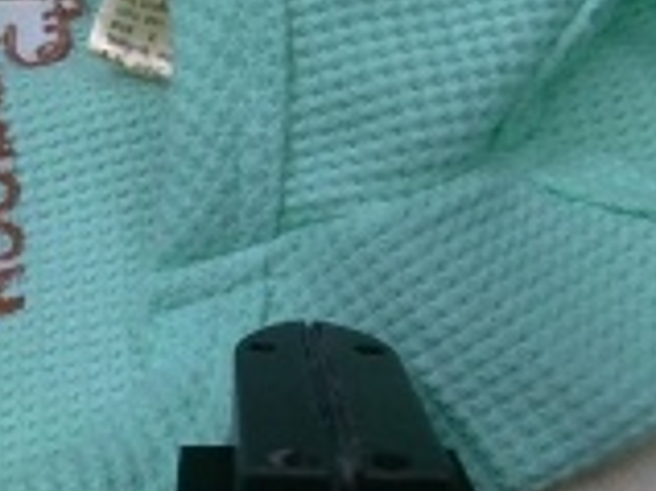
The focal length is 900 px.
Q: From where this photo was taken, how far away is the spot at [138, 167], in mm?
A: 132 millimeters.
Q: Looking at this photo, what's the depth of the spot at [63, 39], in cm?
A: 14.7 centimeters.
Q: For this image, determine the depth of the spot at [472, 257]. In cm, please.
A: 9.8 centimeters.
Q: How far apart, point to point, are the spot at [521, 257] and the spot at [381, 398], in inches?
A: 1.1 inches.
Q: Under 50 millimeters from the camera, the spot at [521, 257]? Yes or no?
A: No.
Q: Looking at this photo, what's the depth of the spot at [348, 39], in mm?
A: 95 millimeters.
